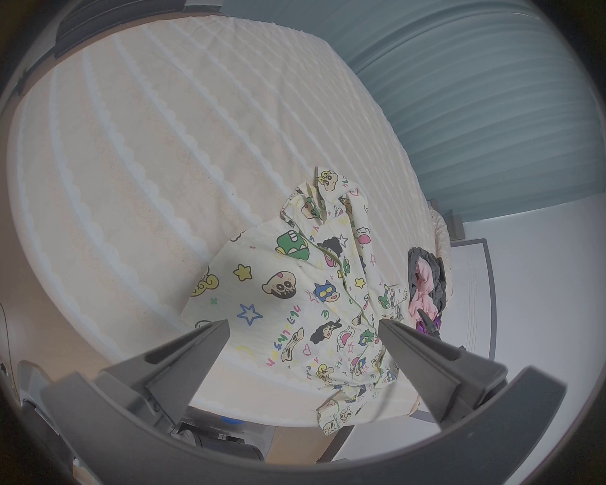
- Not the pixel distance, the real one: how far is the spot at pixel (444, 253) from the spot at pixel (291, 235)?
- Around 1.231 metres
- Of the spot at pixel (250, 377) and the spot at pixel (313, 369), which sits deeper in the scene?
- The spot at pixel (313, 369)
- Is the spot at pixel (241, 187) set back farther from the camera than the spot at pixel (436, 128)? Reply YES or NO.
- NO
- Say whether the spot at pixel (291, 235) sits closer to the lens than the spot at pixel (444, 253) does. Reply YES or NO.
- YES
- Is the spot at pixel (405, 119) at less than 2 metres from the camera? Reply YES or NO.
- YES
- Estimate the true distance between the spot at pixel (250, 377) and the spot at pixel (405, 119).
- Around 1.638 metres
